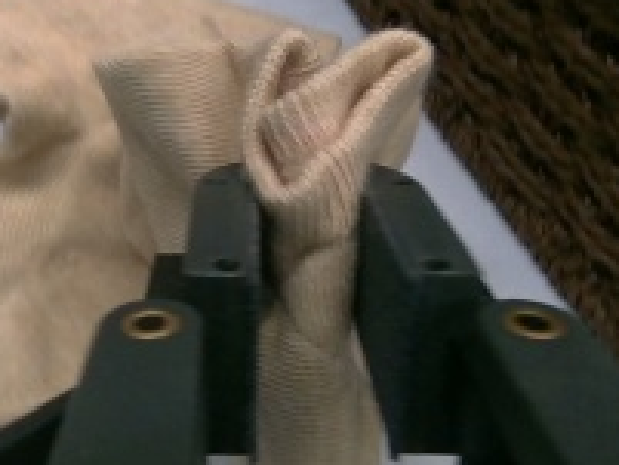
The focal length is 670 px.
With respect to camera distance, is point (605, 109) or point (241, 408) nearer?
point (241, 408)

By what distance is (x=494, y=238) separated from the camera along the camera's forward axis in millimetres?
180

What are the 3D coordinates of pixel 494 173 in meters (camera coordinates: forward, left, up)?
(0.180, -0.047, 0.016)

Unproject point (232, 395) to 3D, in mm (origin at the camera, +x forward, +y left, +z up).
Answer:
(78, 9, -19)

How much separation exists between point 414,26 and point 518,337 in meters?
0.137

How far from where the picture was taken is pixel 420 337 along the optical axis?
0.079 m

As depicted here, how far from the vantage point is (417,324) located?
78 millimetres

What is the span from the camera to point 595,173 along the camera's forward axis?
0.151m

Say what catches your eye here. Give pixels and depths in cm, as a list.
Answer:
- woven basket wall (583, 103): 14.7 cm
- sock (306, 167): 9.4 cm

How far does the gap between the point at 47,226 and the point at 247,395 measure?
91 millimetres

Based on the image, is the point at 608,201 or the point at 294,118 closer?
the point at 294,118

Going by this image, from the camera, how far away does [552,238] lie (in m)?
0.168

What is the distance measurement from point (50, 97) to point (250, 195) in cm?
7.8

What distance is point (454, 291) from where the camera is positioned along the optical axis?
78 millimetres

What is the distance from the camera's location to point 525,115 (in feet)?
0.533

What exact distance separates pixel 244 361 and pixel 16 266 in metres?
0.089

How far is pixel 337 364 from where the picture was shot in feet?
0.306

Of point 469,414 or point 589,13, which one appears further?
point 589,13
